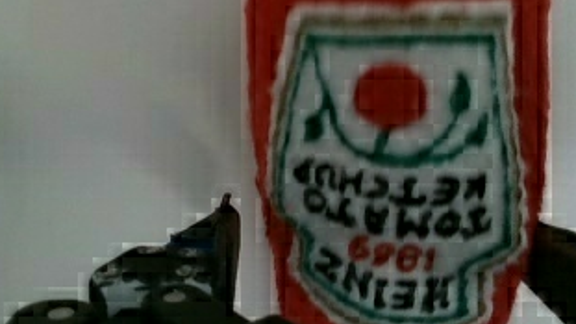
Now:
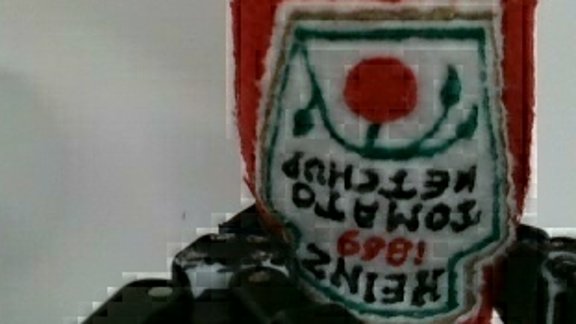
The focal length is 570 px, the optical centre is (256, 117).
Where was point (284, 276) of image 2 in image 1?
on the gripper
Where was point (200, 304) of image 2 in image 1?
on the gripper
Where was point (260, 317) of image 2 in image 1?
on the gripper
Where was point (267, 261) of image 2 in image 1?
on the gripper
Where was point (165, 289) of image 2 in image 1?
on the gripper
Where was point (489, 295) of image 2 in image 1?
on the gripper
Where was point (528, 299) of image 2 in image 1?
on the gripper
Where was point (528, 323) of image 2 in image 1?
on the gripper
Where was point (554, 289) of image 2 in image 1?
on the gripper
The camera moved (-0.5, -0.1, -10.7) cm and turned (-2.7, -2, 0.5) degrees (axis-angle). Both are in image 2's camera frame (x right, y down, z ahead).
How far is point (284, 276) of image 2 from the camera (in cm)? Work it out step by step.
Same point in image 1: it moves with the camera, so can't triangulate
Estimated depth ~ 11.0 cm
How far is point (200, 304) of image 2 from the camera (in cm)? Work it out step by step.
Same point in image 1: it moves with the camera, so can't triangulate
Estimated depth ~ 10.7 cm
